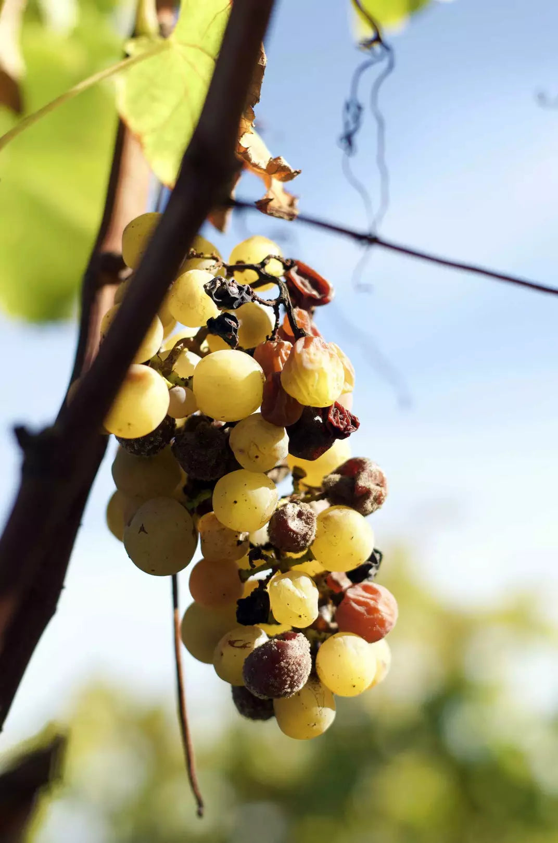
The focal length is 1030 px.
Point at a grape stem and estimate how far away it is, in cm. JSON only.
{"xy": [183, 702], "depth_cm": 23.3}
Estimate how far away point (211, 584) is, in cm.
22.0
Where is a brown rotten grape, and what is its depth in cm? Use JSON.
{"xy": [278, 666], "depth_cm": 20.1}
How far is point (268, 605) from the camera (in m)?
0.214
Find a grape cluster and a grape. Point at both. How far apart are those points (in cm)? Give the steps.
Grape cluster: pixel (229, 479), depth ~ 20.6 cm
Grape: pixel (161, 537), depth ~ 20.7 cm
Difference in the image plane ~ 1.8 cm
Depth difference = 20.7 - 20.6 = 0.1 cm
Distance = sqrt(difference in the image plane**2 + depth difference**2) = sqrt(1.8**2 + 0.1**2) = 1.8 cm
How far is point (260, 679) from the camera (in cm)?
20.1
